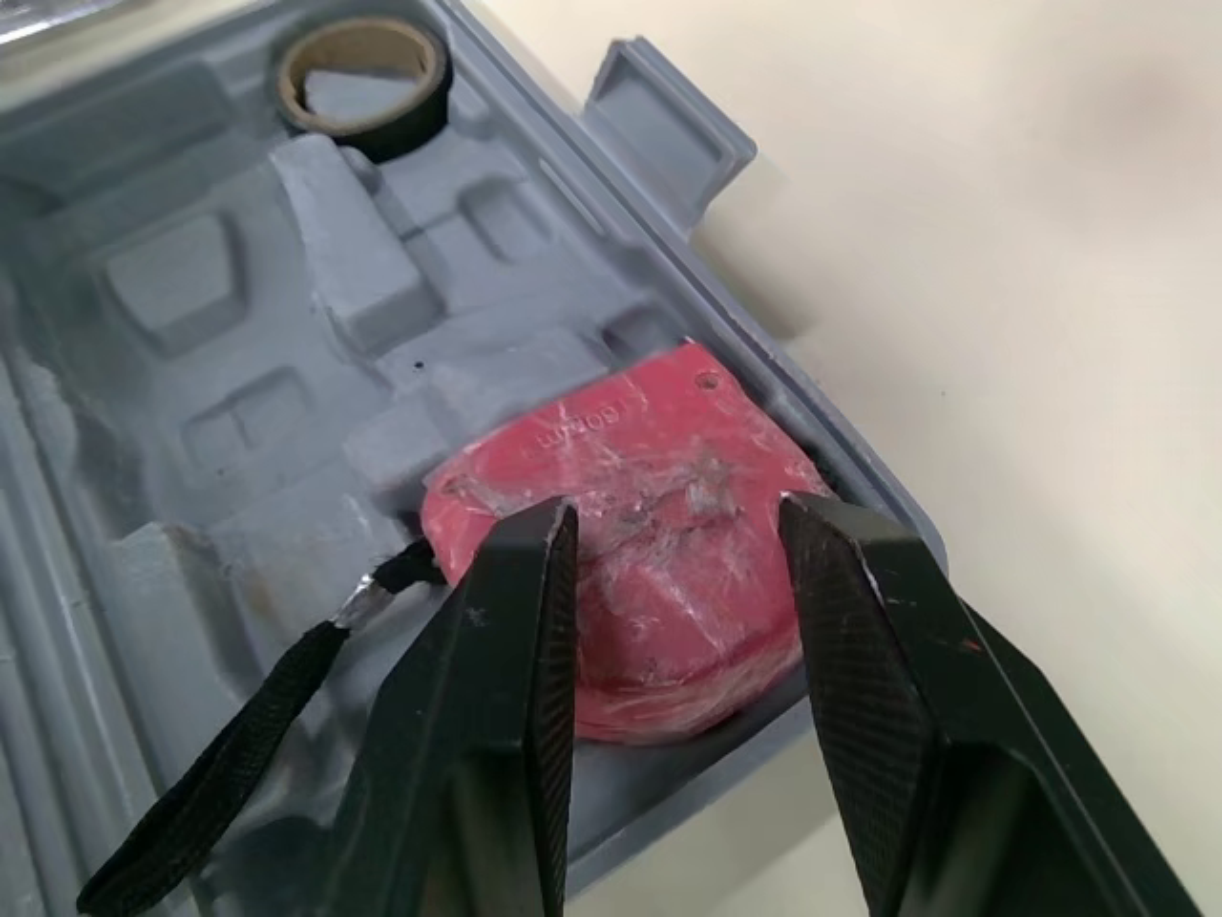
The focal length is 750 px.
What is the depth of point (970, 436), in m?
0.141
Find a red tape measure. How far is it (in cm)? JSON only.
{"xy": [669, 562], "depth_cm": 10.5}
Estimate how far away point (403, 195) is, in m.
0.164
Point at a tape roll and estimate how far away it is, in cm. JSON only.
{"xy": [359, 79], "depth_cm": 17.9}
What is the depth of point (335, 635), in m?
0.115
